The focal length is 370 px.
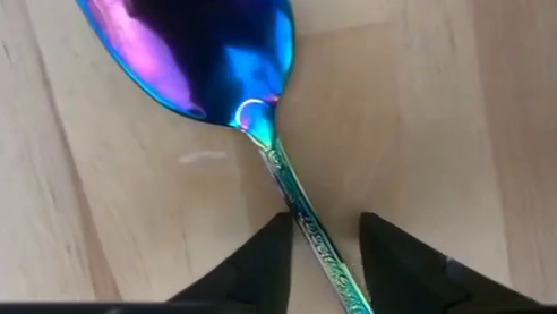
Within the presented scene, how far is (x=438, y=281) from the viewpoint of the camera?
0.064 meters

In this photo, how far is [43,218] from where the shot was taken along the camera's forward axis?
10.7cm

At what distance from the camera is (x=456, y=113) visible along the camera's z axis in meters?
0.095

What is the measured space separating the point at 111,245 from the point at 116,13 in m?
0.064

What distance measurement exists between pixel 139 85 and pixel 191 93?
0.013m

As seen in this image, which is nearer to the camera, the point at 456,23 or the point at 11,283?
the point at 456,23

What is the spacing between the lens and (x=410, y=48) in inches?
3.63

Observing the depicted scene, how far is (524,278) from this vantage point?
10.6 centimetres

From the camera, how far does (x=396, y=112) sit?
96 millimetres

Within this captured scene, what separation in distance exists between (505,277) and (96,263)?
12.1cm

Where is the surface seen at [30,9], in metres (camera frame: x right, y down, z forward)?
(-0.062, -0.037, 0.094)

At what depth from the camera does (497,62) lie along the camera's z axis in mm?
92

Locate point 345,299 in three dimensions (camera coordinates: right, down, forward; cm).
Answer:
(2.0, 4.2, 10.8)

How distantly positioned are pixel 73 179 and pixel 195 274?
4.3 cm

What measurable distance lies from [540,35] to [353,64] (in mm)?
48

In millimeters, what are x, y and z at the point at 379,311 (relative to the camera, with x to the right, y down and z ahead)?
(25, 37, 87)

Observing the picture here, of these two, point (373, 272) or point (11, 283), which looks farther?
point (11, 283)

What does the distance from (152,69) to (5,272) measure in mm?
79

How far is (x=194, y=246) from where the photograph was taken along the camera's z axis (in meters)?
0.107

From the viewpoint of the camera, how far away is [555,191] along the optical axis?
9.9cm
